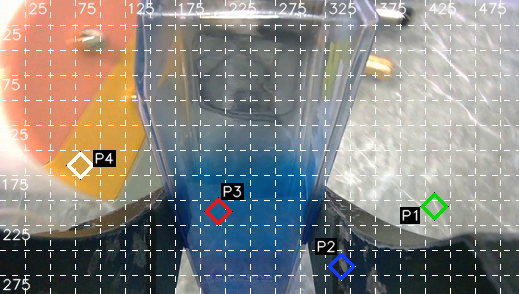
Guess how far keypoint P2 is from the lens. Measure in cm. approx. 7.8 cm
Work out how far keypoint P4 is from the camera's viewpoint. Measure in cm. approx. 23.8 cm
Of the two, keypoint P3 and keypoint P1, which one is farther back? keypoint P1
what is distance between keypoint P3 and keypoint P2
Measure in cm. approx. 4.4 cm
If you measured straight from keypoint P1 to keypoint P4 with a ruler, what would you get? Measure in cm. approx. 37.0 cm
